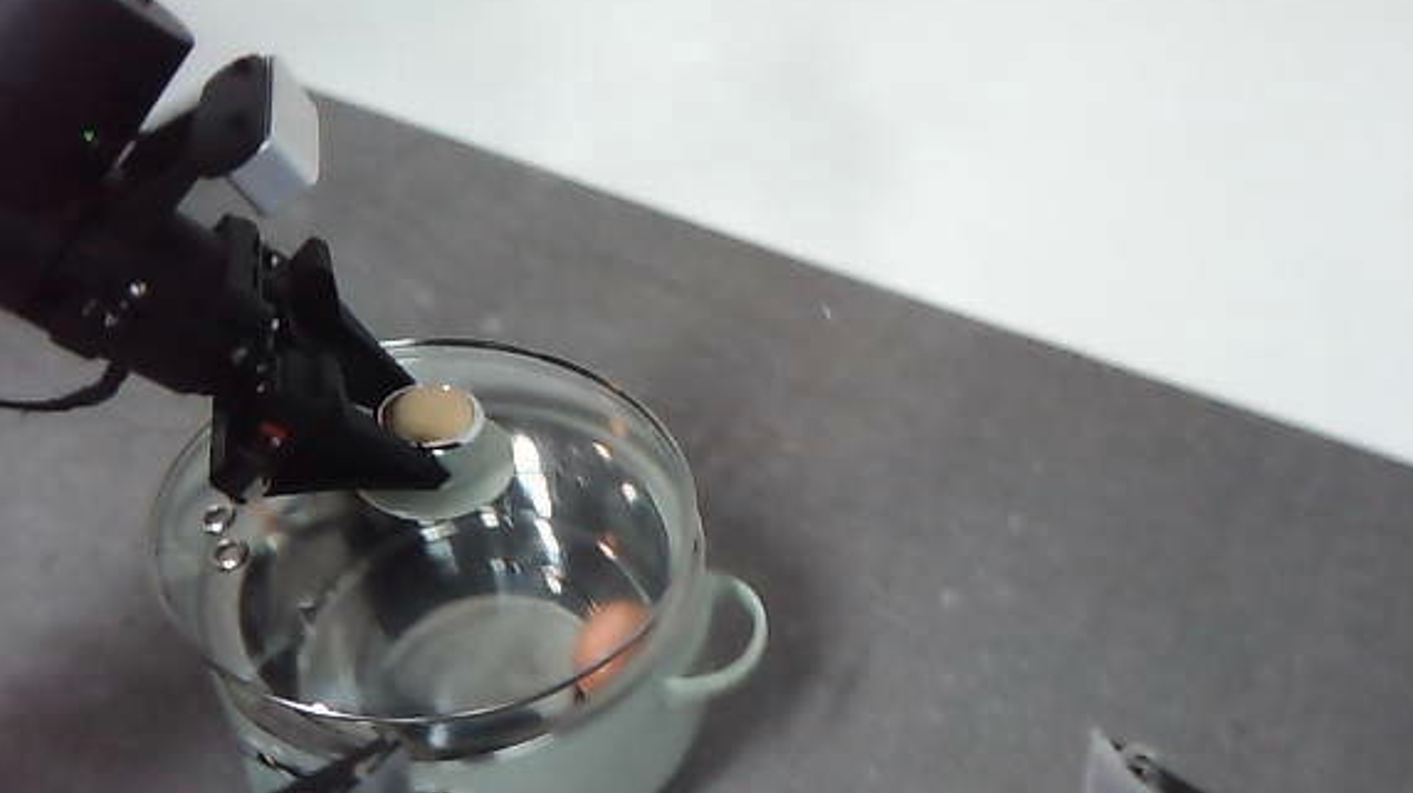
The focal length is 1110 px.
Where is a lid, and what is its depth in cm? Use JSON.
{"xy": [463, 616], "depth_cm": 65.3}
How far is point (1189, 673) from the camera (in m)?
0.68
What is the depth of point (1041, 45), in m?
0.72
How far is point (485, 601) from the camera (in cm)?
65.5
